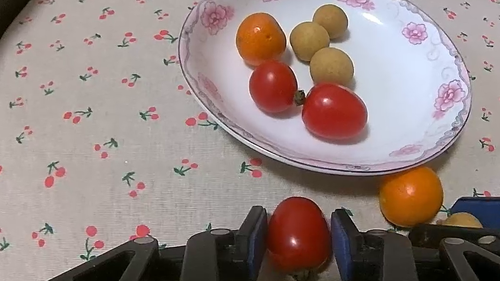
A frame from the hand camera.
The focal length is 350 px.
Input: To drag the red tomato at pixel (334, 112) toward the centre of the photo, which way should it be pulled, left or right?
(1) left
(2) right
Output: 1
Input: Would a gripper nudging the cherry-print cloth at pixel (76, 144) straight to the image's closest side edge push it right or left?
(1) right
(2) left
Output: 2
